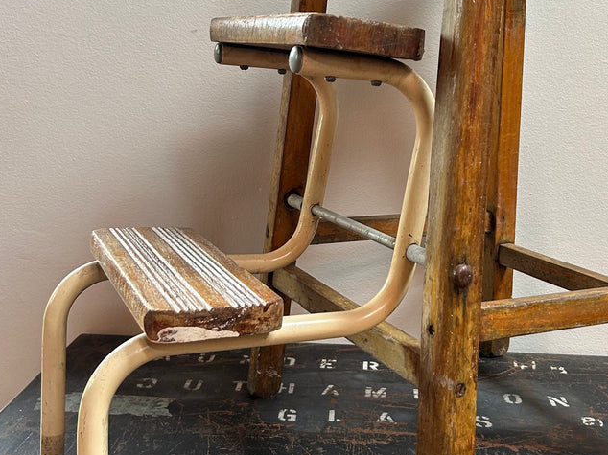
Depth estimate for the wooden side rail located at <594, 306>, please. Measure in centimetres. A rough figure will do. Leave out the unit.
93
